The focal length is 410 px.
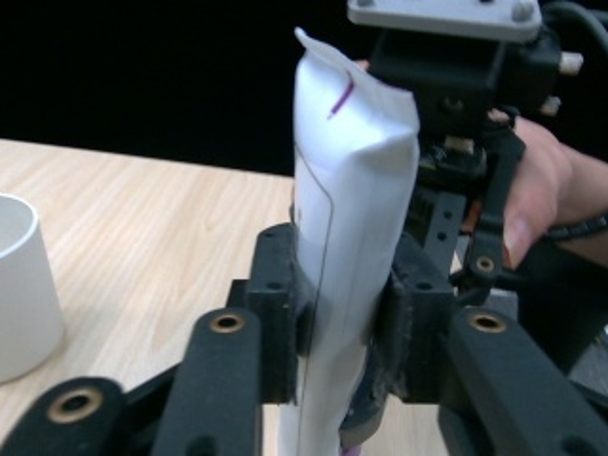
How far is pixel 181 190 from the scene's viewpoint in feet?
1.465

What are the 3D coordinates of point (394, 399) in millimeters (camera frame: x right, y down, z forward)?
(61, 116, 278)

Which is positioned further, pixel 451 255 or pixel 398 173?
pixel 451 255

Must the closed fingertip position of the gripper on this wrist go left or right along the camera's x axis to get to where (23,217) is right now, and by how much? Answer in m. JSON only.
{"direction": "left", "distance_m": 0.180}

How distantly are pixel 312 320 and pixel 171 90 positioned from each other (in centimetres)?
89.2

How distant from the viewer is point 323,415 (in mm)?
112

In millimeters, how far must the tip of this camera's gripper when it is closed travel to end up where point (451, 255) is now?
52

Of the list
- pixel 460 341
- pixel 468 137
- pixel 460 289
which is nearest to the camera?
pixel 460 341

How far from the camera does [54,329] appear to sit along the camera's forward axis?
10.46 inches

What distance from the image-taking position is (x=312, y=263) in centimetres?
7.9

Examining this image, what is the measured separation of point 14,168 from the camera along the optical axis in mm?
446

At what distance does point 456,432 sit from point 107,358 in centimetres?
26.7

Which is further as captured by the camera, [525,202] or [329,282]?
[525,202]

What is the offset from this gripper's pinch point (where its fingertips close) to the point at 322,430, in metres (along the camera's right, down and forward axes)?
(-0.003, 0.049, 0.001)

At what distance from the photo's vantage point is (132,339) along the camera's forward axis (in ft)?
0.950

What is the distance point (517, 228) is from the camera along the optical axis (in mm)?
142

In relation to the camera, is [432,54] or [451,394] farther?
[432,54]

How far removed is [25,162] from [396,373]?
513mm

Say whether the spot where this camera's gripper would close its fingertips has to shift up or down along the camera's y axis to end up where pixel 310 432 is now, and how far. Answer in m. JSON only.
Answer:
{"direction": "down", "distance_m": 0.049}

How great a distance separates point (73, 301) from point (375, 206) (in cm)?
31.0

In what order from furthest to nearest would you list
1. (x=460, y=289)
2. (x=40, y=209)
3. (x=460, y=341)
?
1. (x=40, y=209)
2. (x=460, y=289)
3. (x=460, y=341)

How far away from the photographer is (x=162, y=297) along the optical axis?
1.062ft

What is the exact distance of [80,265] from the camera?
0.340 metres

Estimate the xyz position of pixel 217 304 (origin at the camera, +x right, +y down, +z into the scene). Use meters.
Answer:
(-0.068, 0.061, 0.325)

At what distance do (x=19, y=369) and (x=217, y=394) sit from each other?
26.8 cm

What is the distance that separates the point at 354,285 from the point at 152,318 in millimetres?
265

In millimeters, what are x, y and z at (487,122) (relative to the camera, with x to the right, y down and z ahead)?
(75, -43, 168)
